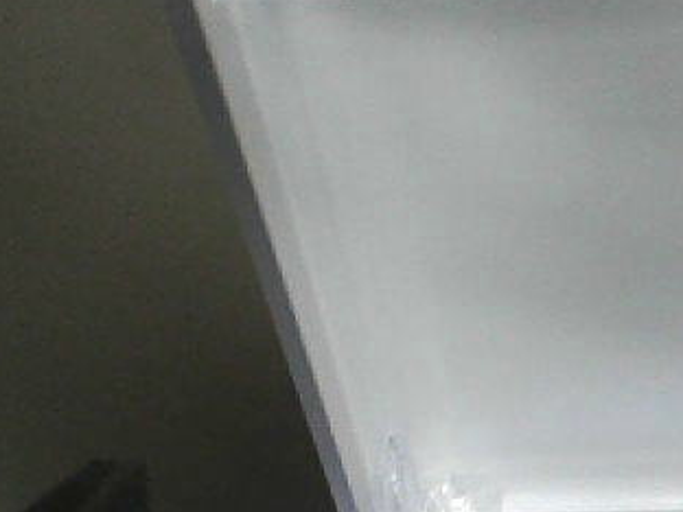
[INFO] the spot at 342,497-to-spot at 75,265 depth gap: 5 ft
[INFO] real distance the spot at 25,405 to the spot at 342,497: 4 ft
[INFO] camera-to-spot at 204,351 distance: 6 ft
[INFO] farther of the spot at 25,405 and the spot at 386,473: the spot at 25,405
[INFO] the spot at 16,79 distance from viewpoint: 8 ft
